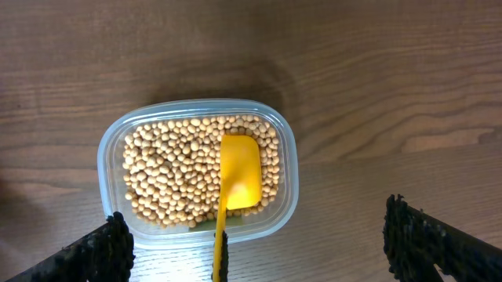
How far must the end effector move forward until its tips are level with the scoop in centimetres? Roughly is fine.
Something like 11 cm.
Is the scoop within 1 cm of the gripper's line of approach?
No.
